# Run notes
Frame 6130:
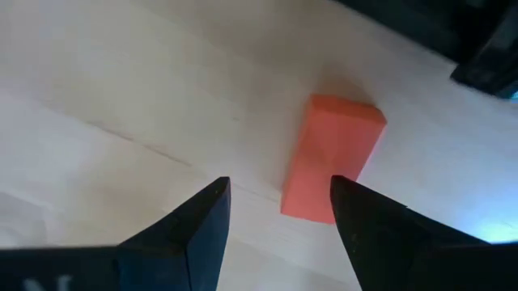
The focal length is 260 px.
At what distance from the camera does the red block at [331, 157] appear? I'd estimate 10.6 cm.
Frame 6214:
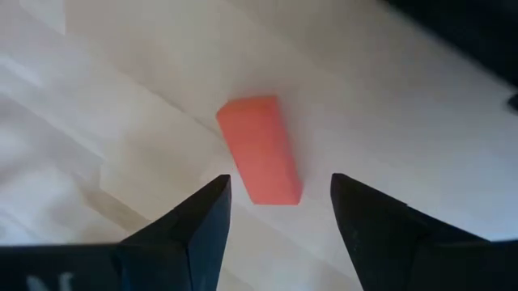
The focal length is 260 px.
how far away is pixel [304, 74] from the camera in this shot About 11.7 cm.
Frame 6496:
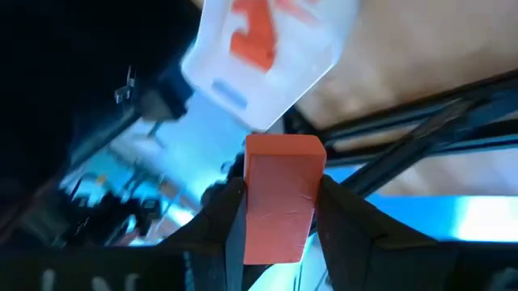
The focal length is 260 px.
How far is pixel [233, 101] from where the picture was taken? It's about 36.0 cm away.
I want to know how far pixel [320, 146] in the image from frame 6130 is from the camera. Looks like 10.4 cm.
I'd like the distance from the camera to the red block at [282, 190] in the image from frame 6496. Maybe 10.0 cm.
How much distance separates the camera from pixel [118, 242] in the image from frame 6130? Depth: 19.8 cm.
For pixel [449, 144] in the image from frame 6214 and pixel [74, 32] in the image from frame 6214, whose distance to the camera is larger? Pixel [74, 32] in the image from frame 6214 is the more distant one.
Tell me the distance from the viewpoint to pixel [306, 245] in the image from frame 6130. 16.0 cm.
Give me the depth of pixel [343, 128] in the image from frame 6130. I'd say 9.8 cm.
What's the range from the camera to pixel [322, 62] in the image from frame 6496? Roughly 28.1 cm from the viewpoint.
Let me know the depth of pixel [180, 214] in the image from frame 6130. 7.3 cm, roughly.
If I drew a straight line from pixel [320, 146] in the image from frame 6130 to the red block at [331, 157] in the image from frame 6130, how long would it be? About 0.7 cm.
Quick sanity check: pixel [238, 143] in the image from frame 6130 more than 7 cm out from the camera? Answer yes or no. yes
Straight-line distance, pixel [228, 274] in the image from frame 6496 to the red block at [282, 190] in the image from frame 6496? Best guess: 4.2 cm.
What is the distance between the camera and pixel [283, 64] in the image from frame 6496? Roughly 33.8 cm from the viewpoint.
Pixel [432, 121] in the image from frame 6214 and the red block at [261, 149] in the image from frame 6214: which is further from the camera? the red block at [261, 149] in the image from frame 6214
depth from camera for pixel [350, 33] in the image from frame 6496 26.8 cm.
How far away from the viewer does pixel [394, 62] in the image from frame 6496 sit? That's 26.7 cm.
